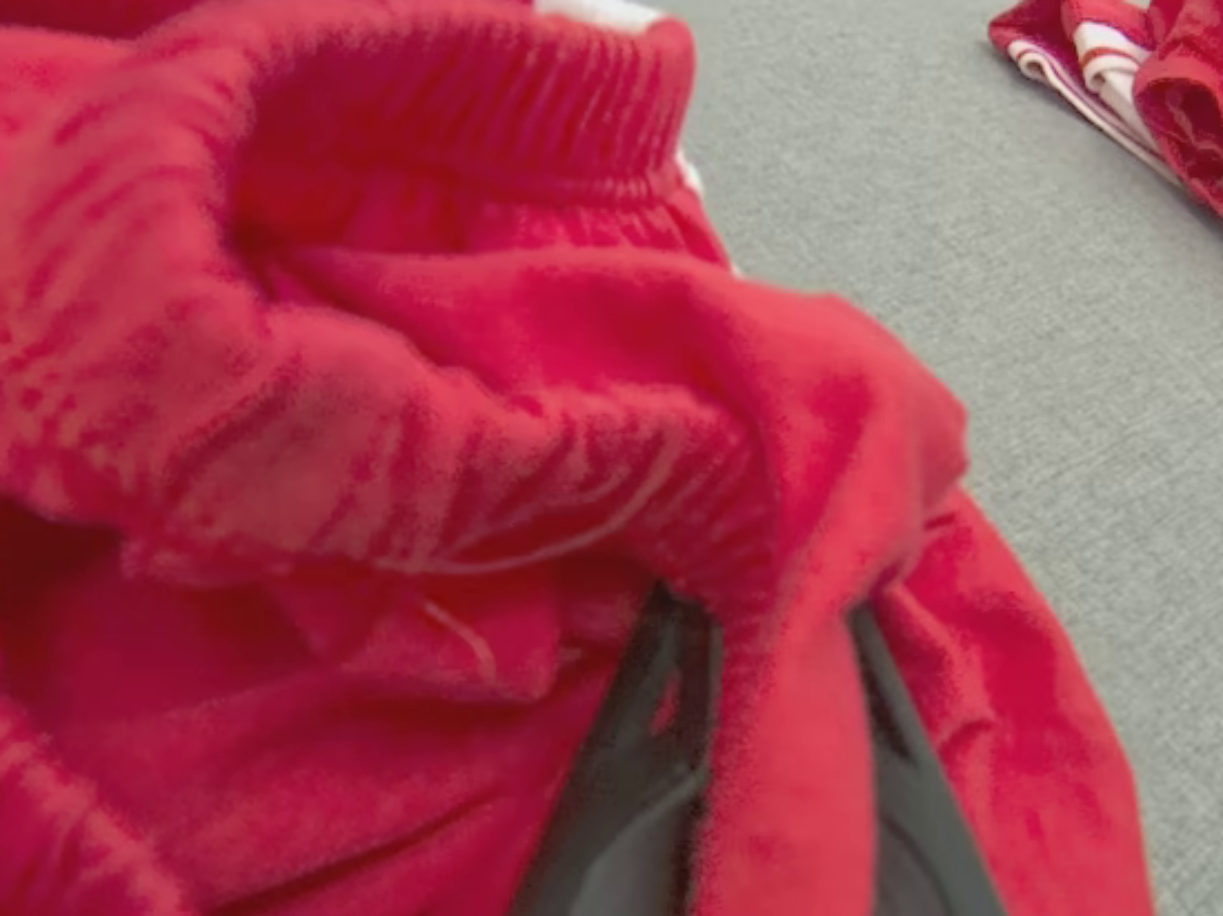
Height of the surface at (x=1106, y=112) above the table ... 0.0 cm
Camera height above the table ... 13.6 cm
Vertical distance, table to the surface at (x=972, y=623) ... 5.8 cm
